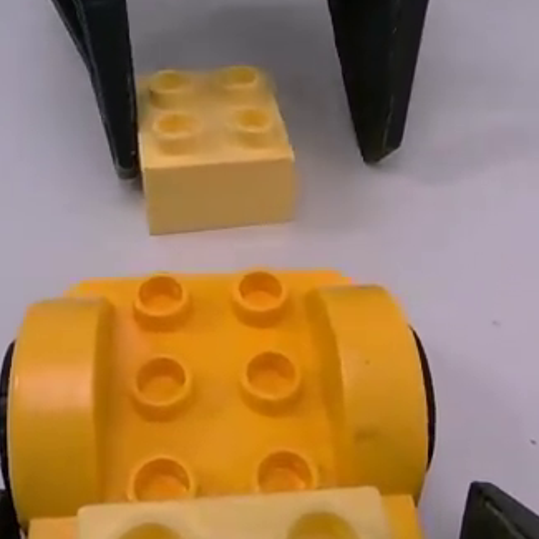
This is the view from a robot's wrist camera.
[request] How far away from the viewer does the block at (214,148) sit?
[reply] 13.9 cm
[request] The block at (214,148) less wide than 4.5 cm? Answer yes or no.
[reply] yes
